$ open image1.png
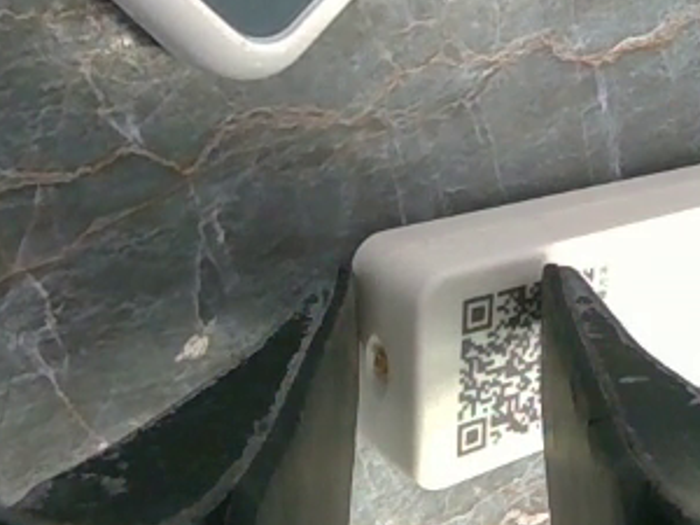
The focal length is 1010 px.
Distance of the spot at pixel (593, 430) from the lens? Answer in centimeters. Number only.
8.8

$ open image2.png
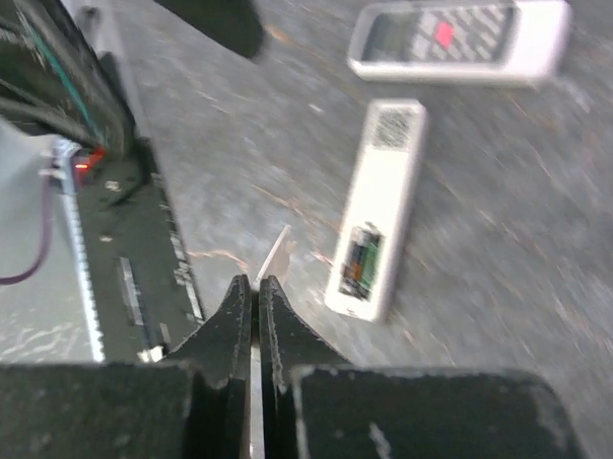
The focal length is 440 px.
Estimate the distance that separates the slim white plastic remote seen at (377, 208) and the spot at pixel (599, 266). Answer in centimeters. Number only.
12.5

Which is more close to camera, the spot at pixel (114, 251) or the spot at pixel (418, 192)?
spot at pixel (418, 192)

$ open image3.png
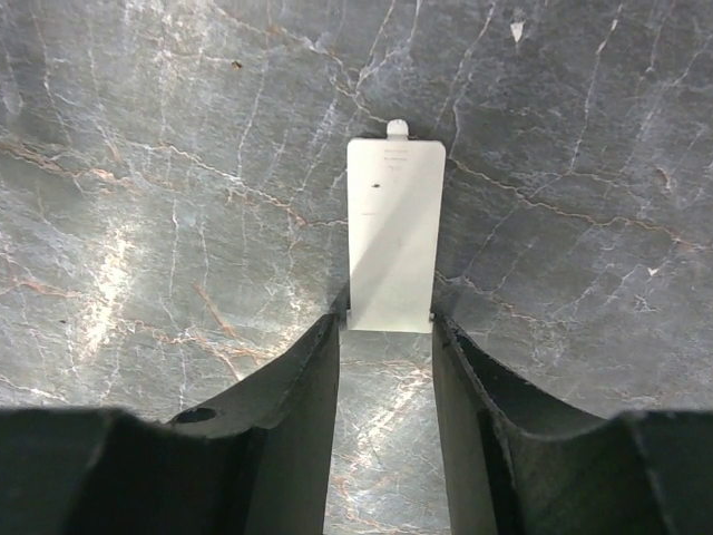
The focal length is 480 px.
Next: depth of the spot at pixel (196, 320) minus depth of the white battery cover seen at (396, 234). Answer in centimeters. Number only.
2.7

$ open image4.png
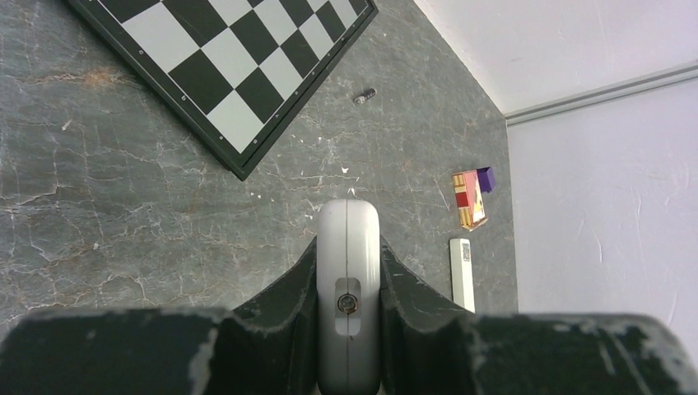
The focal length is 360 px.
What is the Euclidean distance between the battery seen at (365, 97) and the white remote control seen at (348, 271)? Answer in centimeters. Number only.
36.9

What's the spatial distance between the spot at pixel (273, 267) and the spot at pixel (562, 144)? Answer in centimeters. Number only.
81.9

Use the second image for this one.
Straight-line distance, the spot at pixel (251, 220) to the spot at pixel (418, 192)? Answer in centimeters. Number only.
13.4

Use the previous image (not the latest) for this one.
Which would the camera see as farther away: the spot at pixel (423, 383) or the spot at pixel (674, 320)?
spot at pixel (423, 383)

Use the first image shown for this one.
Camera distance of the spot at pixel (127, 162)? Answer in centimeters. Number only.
13.2

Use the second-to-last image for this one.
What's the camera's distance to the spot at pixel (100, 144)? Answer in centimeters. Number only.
12.6

